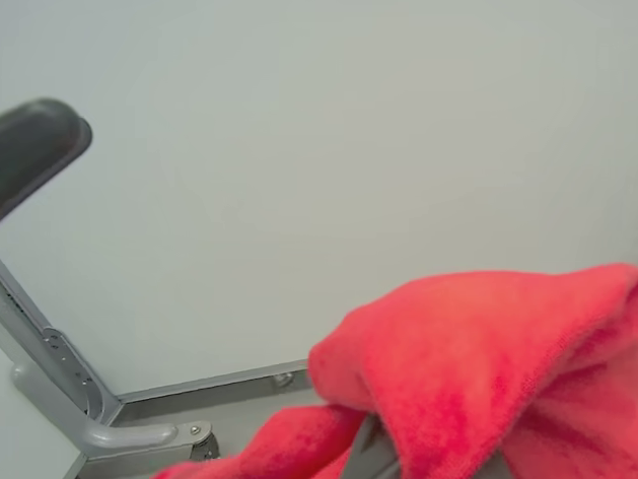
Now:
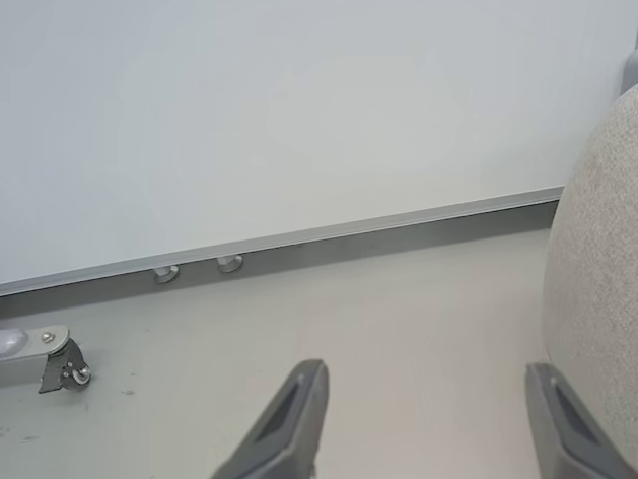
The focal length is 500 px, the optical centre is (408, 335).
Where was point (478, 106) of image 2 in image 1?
[543, 240]
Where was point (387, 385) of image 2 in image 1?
hidden
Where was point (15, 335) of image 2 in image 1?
[169, 428]
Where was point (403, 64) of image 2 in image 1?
[483, 213]
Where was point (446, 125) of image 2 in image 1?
[518, 255]
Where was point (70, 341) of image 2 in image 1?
[211, 434]
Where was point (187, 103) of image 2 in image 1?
[318, 247]
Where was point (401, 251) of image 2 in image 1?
hidden
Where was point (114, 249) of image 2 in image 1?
[246, 359]
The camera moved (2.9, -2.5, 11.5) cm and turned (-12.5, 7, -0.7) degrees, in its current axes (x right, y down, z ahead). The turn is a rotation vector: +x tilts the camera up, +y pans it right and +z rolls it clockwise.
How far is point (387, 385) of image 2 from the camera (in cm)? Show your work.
In image 1: hidden, so can't triangulate
Estimated depth: about 58.6 cm
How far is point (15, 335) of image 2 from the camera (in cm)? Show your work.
In image 1: (169, 428)
Lens distortion: too large to triangulate
Estimated depth: about 61.5 cm
